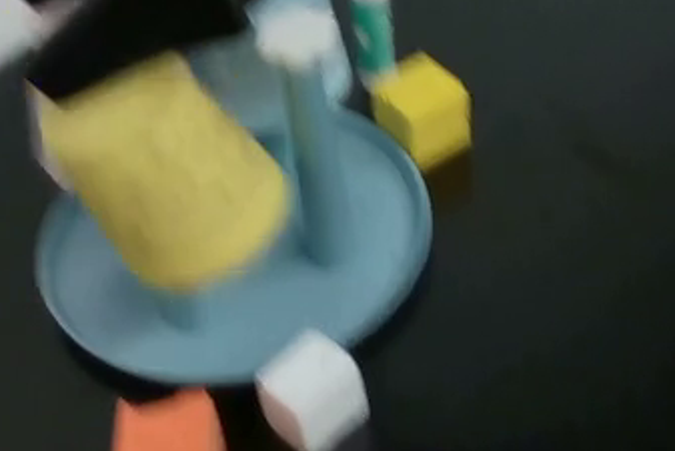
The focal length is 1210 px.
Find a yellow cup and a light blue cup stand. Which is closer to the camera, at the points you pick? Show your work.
Yellow cup: pixel (181, 187), depth ~ 48.1 cm
Light blue cup stand: pixel (341, 267), depth ~ 60.4 cm
Comparison: 48.1 < 60.4
Answer: yellow cup
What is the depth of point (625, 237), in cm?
60.7
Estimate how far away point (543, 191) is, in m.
0.639
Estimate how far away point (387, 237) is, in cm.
61.9
